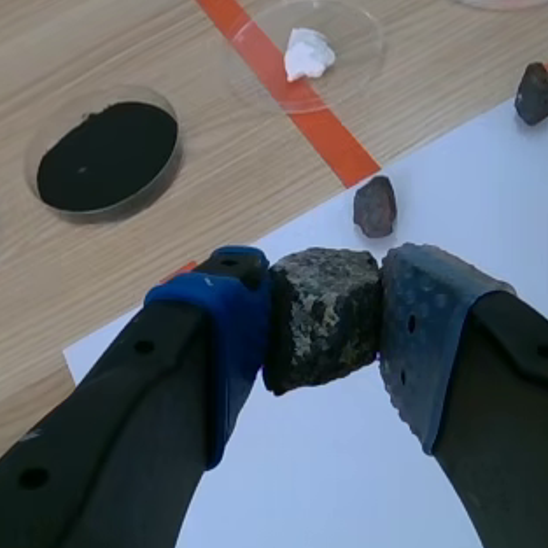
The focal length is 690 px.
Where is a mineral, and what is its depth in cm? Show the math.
Pixel: (324, 328)
Opposite edges: (320, 383), (329, 249)
Span in the image = sqrt((329 - 320)**2 + (383 - 249)**2) = 134 px
Physical span ~ 2.9 cm
Distance from the camera = focal length * physical span / span in the image = 690 * 2.9 / 134 = 14.9 cm
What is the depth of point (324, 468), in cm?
27.4
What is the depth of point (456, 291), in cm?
11.6
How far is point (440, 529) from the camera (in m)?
0.25
